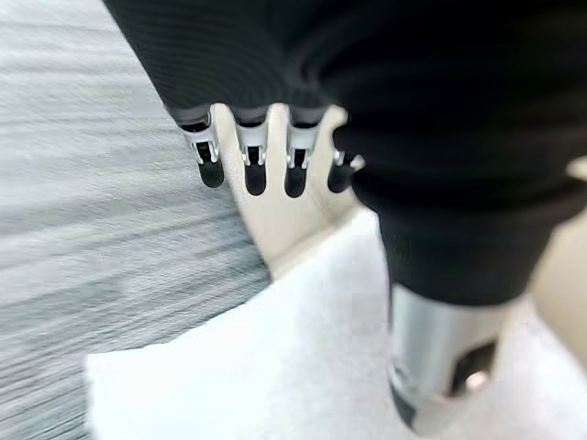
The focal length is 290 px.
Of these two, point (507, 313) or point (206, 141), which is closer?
point (507, 313)

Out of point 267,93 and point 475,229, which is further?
point 267,93

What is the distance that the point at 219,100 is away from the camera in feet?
0.276

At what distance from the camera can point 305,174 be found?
16.9 centimetres

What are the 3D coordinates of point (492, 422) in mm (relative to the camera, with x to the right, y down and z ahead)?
(109, 106, 163)

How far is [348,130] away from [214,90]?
0.042m

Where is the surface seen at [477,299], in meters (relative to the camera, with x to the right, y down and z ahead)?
(0.038, 0.013, 0.061)

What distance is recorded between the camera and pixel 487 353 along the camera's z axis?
0.073m

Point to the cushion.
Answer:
(258, 376)

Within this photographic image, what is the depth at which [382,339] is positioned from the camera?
0.651 ft

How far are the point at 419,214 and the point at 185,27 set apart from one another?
6.1 centimetres

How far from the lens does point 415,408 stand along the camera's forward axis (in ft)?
0.300

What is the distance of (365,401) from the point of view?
0.189 m

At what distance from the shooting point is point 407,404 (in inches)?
3.67

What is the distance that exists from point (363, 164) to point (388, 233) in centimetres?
1.7

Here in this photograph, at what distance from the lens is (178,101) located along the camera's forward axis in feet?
0.293

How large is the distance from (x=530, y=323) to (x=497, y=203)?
0.182 metres

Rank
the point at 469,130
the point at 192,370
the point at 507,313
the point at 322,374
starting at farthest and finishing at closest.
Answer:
the point at 192,370, the point at 322,374, the point at 507,313, the point at 469,130
